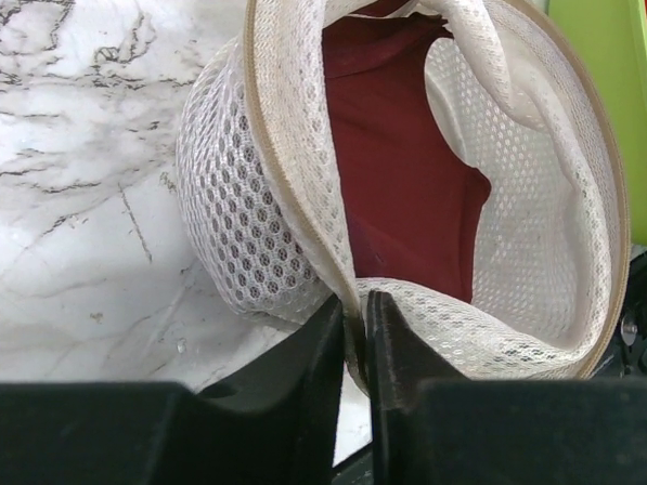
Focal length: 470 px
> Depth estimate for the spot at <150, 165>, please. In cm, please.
About 19.3 cm.
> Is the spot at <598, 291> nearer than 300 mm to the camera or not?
Yes.
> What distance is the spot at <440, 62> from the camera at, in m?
I'd say 0.212 m.
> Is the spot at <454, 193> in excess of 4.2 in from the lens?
Yes.
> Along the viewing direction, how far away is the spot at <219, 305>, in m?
About 0.206 m from the camera.
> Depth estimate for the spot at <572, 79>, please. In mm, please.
Depth: 168 mm.
